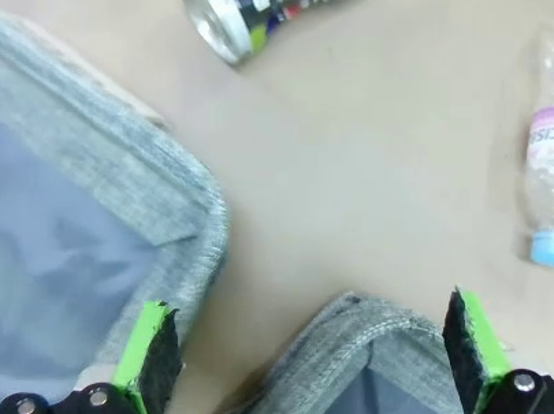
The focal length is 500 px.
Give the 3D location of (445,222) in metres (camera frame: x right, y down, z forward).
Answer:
(0.103, 0.010, 0.292)

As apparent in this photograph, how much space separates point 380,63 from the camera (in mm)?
298

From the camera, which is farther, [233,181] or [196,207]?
[233,181]

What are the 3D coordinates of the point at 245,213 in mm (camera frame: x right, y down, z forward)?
(-18, 4, 282)

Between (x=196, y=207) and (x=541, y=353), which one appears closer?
(x=196, y=207)

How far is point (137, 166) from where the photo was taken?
0.855ft

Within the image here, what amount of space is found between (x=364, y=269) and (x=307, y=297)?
0.122 feet

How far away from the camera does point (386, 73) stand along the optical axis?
11.71 inches

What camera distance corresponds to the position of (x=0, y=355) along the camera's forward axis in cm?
25.7

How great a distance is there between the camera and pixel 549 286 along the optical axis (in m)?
0.29

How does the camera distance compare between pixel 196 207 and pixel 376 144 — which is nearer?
pixel 196 207

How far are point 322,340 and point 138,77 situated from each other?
0.601 ft

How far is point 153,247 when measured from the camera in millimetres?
269

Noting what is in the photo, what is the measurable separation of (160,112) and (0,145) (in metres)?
0.10

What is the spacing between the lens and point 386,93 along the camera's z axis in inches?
11.65

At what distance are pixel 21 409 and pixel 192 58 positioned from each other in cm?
23.7

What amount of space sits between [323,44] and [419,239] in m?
0.13

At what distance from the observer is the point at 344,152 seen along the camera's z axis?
0.29m

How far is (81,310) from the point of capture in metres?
0.27

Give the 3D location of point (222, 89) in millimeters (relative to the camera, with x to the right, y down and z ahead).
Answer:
(-33, -69, 287)

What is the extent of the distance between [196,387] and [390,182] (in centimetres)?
16.6
